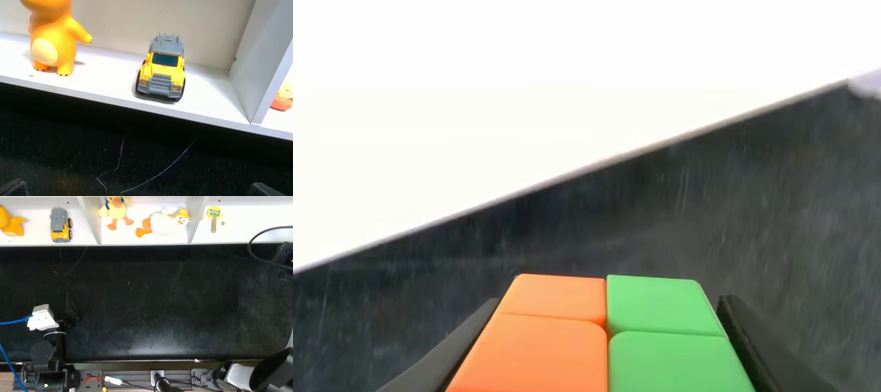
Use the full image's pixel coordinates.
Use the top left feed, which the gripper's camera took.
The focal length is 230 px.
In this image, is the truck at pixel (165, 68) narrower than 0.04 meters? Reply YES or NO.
NO

